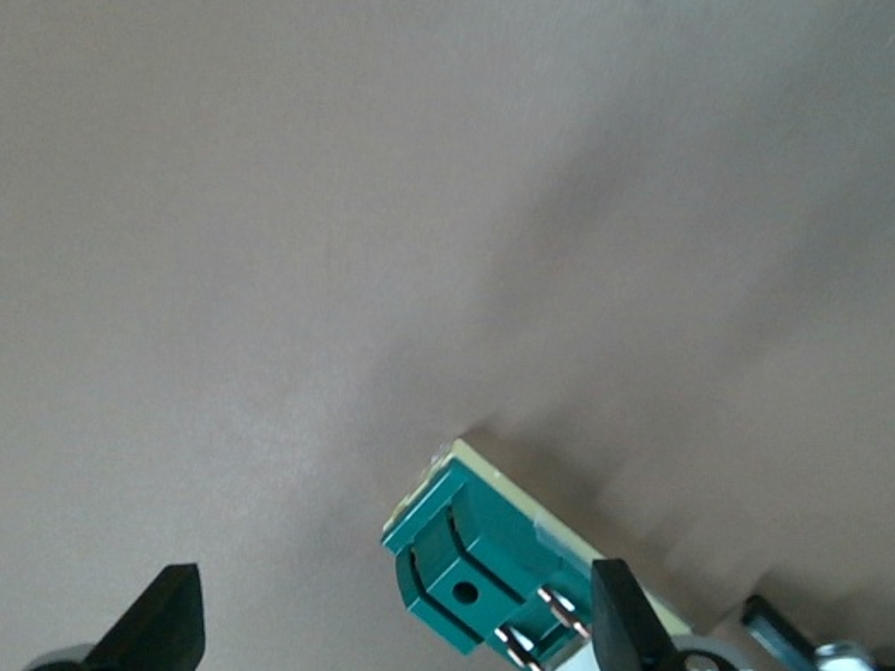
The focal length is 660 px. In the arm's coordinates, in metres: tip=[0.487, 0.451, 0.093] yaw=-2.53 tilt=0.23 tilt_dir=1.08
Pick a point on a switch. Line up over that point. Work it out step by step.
Switch: pixel (464, 560)
Where the gripper would land: (459, 441)
Error right in the picture ≈ 0.008 m
Error up in the picture ≈ -0.025 m
Picture right, in the arm's axes = (cos(yaw), sin(yaw)) = (cos(-2.53), sin(-2.53)) = (-0.819, -0.574)
Picture up, in the arm's axes = (-sin(yaw), cos(yaw)) = (0.574, -0.819)
Move = error right · picture right + error up · picture up = 0.008 · (-0.819, -0.574) + (-0.025) · (0.574, -0.819) = (-0.021, 0.016) m
New position = tip + move = (0.487, 0.451) + (-0.021, 0.016) = (0.466, 0.467) m
Length of the move = √((-0.021)² + 0.016²) = 0.026 m
Lined up before moving (within 0.02 m)? 0.026 ≥ 0.02, so no
